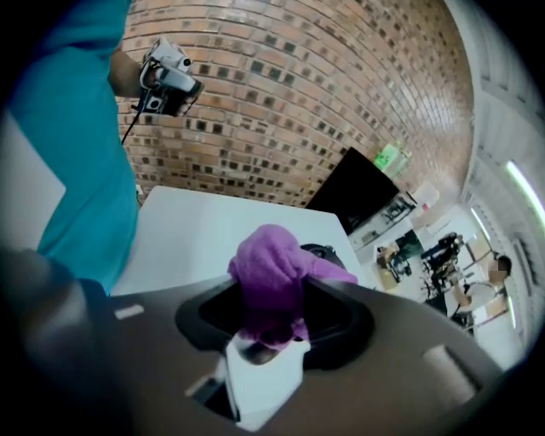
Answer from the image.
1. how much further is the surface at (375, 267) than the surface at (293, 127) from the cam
105.2 cm.
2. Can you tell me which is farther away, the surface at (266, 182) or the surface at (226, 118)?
The surface at (266, 182).
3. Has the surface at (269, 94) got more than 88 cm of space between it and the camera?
No.
